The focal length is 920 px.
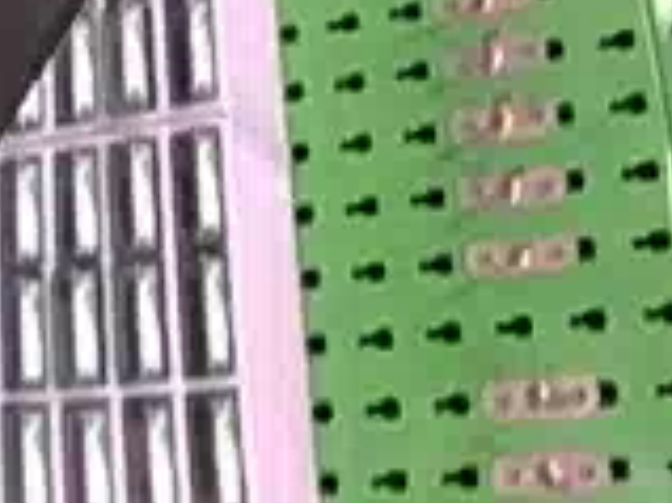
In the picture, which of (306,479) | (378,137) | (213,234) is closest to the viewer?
(213,234)

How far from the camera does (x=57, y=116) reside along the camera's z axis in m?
0.597

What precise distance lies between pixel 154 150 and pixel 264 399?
0.562ft

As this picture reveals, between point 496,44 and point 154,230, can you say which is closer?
point 154,230

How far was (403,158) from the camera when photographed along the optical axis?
0.697 m

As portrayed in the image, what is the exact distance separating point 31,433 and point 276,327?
17.3cm

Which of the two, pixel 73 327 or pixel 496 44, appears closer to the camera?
pixel 73 327

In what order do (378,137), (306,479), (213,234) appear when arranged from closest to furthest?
(213,234) < (306,479) < (378,137)

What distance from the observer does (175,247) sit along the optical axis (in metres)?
0.561

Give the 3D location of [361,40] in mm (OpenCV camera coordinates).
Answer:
(18, -167, 715)

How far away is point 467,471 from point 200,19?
376 mm

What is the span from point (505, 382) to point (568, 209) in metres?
0.131

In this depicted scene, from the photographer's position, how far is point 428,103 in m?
0.698

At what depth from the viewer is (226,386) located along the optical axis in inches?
21.48

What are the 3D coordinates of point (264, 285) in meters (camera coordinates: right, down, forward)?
(-0.049, 0.022, 0.607)

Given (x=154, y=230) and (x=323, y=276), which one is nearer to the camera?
(x=154, y=230)

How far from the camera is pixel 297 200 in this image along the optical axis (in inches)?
28.00

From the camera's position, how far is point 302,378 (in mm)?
676

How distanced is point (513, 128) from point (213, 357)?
28.8cm

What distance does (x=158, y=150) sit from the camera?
1.873 ft

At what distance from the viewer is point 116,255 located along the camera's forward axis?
1.862ft

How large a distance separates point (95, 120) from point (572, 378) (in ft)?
1.214

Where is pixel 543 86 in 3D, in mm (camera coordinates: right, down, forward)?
(150, -122, 682)
